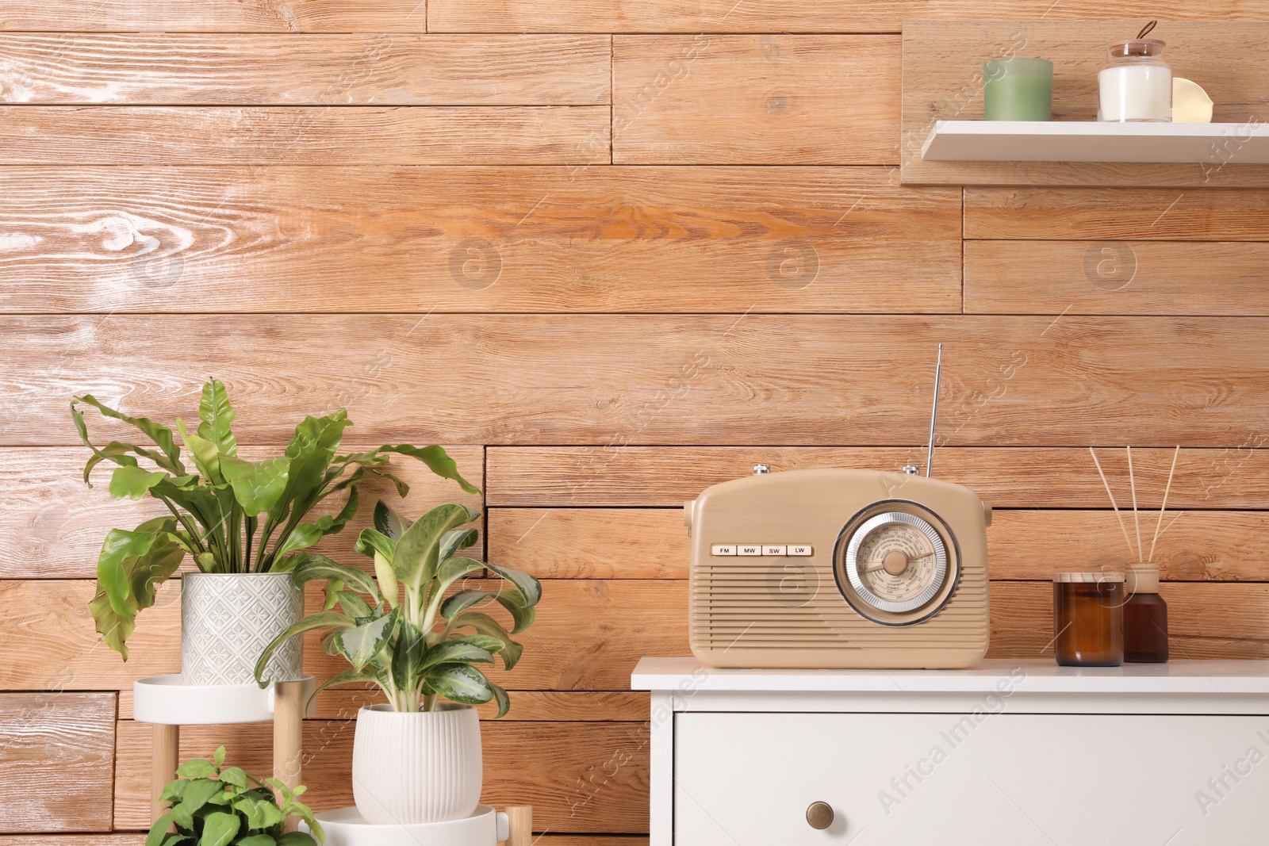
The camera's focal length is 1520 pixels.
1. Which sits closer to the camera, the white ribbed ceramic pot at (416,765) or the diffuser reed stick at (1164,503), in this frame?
the white ribbed ceramic pot
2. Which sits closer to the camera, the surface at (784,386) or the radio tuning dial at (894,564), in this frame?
the radio tuning dial at (894,564)
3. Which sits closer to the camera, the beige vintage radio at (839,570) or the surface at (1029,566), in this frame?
the beige vintage radio at (839,570)
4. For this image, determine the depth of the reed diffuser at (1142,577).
around 149.0 cm
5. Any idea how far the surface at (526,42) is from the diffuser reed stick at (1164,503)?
around 84.5 cm
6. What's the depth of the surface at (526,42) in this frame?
around 166.3 cm
